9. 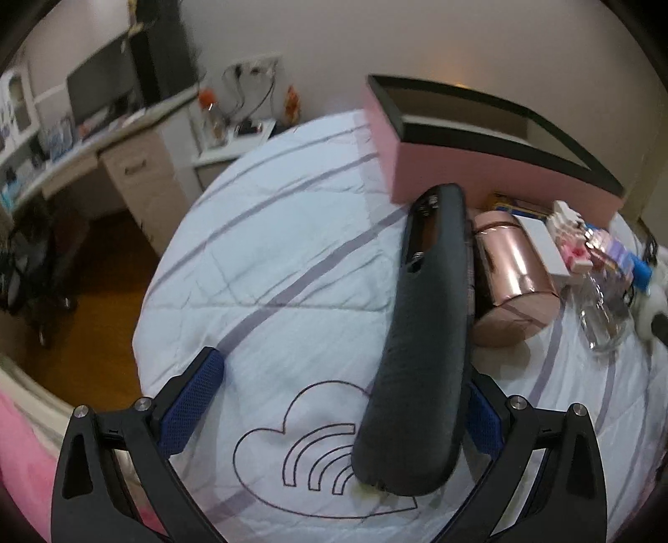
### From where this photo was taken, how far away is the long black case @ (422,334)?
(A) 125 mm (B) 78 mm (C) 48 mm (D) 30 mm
B

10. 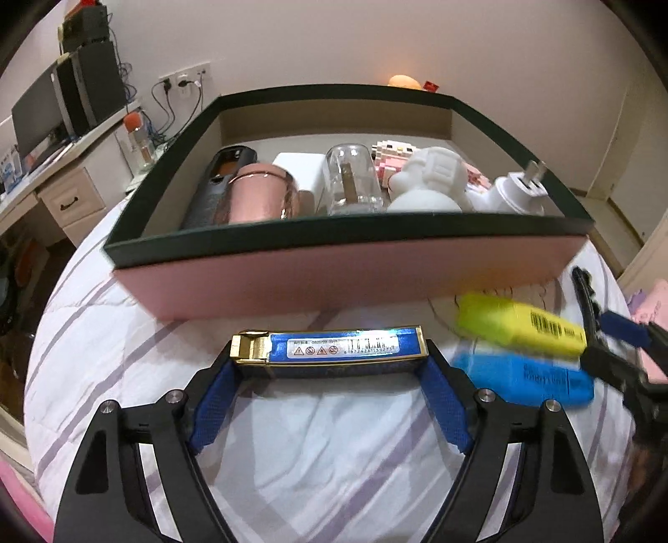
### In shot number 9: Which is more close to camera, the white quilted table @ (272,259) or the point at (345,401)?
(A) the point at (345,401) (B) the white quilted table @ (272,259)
A

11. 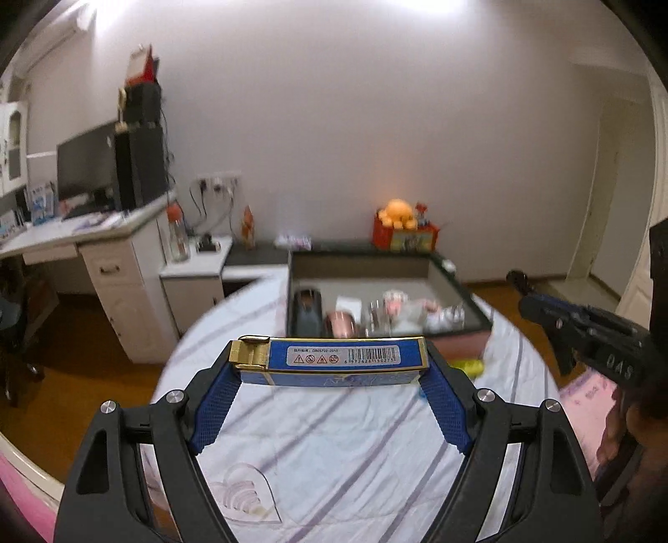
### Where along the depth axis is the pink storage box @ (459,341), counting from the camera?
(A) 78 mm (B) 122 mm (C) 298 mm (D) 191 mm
C

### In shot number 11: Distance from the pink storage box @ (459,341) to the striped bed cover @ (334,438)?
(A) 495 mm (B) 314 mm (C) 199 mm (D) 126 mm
C

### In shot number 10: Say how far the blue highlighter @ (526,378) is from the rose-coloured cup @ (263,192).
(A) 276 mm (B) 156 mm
B

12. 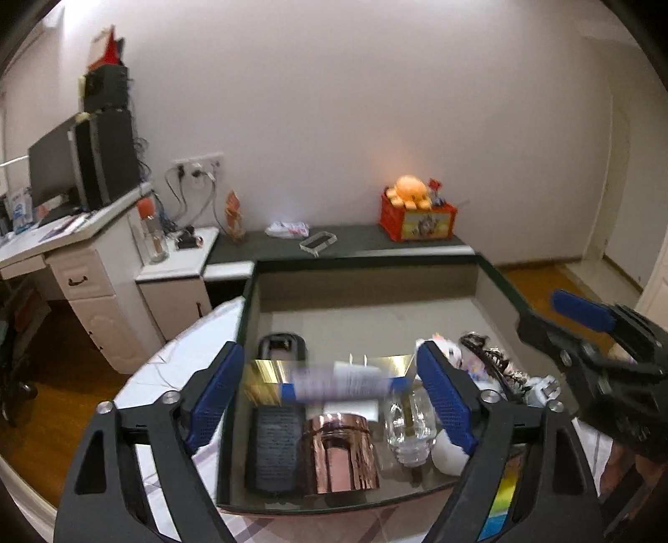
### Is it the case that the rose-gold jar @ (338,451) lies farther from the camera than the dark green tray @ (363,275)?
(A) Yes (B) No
B

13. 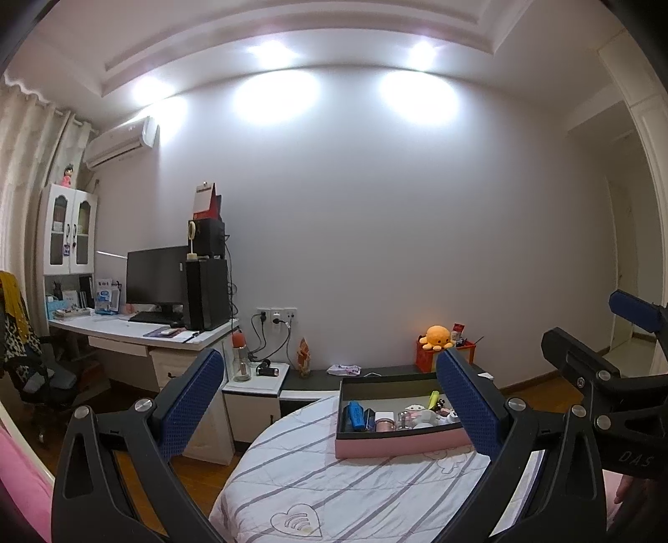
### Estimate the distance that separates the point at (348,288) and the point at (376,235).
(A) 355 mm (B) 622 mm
A

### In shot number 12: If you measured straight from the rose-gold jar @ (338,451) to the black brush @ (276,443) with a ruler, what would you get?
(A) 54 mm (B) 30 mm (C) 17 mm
A

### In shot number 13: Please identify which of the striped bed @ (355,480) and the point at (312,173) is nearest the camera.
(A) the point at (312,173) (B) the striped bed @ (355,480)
B

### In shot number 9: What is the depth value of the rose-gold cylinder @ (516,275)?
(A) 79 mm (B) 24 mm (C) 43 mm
A

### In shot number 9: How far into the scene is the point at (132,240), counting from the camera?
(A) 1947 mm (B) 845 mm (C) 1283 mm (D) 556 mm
C

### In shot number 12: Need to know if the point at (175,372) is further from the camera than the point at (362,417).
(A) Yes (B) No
A

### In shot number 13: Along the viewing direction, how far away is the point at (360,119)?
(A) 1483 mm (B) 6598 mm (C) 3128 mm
A

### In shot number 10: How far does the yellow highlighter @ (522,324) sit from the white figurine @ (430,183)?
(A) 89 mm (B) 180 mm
A

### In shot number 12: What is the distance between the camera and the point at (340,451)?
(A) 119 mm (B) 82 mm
A

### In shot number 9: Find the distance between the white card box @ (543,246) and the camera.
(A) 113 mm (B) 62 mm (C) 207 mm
A

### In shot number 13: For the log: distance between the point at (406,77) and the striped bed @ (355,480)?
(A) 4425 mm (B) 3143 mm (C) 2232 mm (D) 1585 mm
C

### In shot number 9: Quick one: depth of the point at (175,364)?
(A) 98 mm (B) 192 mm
A

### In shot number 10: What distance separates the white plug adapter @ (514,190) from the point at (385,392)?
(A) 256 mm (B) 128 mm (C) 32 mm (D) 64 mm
B

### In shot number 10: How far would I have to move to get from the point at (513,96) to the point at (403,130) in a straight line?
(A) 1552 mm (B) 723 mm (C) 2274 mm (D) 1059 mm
A

